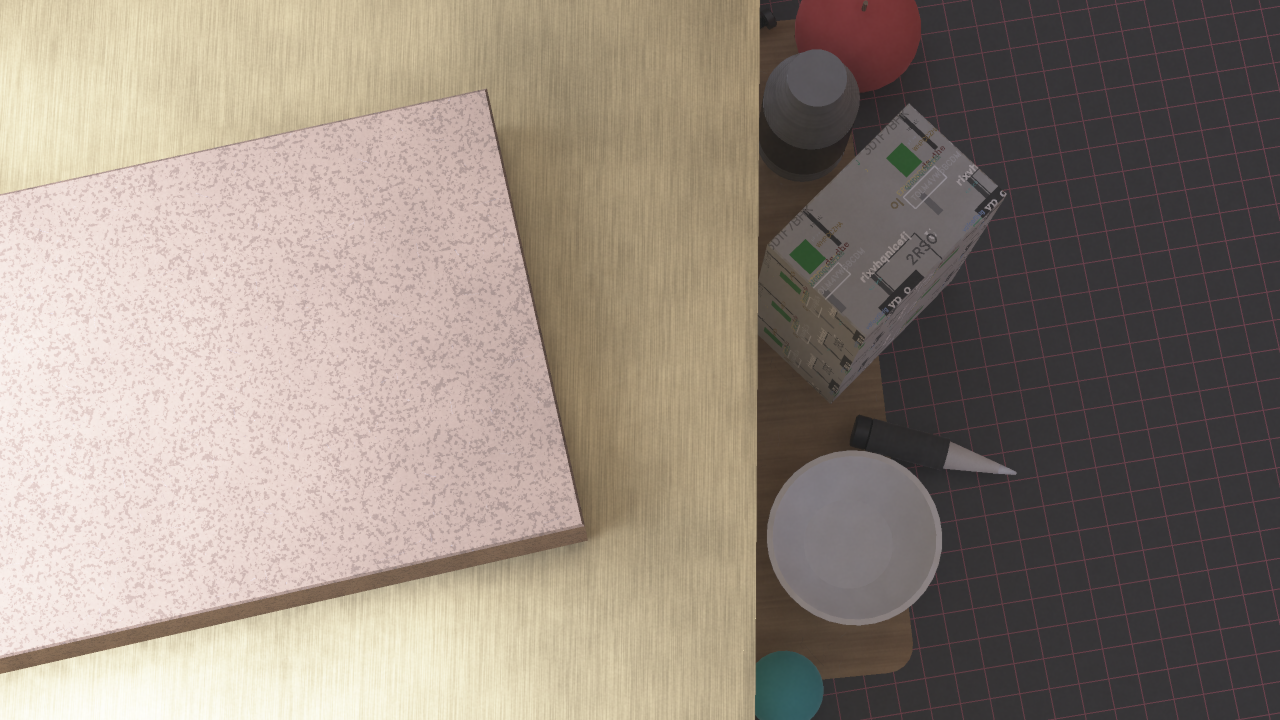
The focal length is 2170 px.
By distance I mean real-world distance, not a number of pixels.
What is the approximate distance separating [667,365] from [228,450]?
0.148m

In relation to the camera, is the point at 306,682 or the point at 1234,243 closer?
the point at 306,682

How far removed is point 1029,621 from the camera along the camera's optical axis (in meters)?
1.141

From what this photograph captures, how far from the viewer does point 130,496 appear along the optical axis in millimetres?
671

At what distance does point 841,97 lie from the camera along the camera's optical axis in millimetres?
1093

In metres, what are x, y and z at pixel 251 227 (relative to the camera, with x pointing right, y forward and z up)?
(-0.123, 0.687, 0.042)

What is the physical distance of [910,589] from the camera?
1119 mm

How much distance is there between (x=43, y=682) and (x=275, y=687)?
75mm

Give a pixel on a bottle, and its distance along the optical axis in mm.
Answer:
[807, 115], 1099 mm

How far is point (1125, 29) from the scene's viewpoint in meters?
1.202

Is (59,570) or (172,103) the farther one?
(172,103)

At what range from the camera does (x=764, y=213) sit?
1.182 meters

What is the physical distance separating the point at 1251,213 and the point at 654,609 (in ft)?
1.966

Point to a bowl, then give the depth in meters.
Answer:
(854, 537), 1.145 meters

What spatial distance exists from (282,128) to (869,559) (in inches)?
19.91

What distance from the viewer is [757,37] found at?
2.445 feet

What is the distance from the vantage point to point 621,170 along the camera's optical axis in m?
0.736

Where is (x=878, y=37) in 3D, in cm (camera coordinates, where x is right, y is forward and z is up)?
(12.5, 113.9, 16.9)

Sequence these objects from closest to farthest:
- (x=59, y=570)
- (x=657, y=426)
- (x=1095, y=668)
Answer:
(x=59, y=570), (x=657, y=426), (x=1095, y=668)
